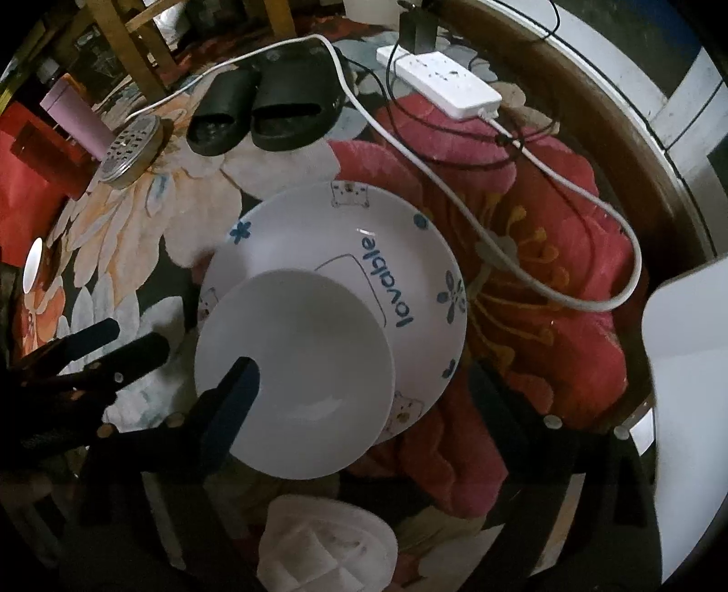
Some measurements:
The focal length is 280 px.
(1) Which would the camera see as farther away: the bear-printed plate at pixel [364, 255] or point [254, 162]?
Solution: point [254, 162]
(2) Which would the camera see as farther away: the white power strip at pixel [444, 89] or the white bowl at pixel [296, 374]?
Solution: the white power strip
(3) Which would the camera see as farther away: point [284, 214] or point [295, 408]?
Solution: point [284, 214]
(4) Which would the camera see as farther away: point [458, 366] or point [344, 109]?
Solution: point [344, 109]
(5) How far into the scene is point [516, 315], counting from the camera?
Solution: around 21.9 cm
